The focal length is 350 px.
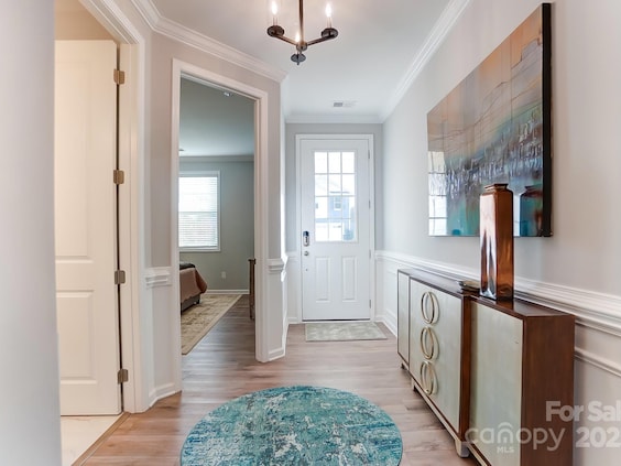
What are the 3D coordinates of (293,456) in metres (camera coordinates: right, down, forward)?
(-0.05, 0.71, 1.11)

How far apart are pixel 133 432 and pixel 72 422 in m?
0.46

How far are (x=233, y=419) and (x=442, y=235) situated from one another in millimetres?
1903

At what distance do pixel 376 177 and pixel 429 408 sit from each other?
9.73 ft

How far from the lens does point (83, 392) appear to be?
7.46ft

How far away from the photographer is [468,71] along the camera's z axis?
2.22 m

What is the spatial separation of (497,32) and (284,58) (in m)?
1.77

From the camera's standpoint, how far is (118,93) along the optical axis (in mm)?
2285

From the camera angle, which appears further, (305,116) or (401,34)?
(305,116)

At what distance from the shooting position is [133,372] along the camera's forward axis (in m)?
2.30

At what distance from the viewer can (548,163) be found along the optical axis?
4.80 feet

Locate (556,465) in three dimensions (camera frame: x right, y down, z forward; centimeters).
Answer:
(90, 85, 129)

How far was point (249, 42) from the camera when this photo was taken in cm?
279

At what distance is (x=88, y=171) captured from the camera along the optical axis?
7.37ft

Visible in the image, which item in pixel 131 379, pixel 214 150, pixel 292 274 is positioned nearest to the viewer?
pixel 131 379

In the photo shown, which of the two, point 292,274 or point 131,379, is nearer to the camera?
point 131,379

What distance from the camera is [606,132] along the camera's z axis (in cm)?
121

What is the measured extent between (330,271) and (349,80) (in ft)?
7.55

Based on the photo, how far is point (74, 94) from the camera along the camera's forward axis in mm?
2247

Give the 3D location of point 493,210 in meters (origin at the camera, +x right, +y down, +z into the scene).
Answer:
(0.80, -0.10, 1.53)

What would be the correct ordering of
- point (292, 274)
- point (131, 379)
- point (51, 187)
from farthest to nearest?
point (292, 274), point (131, 379), point (51, 187)

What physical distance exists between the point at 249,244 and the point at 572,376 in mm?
6013
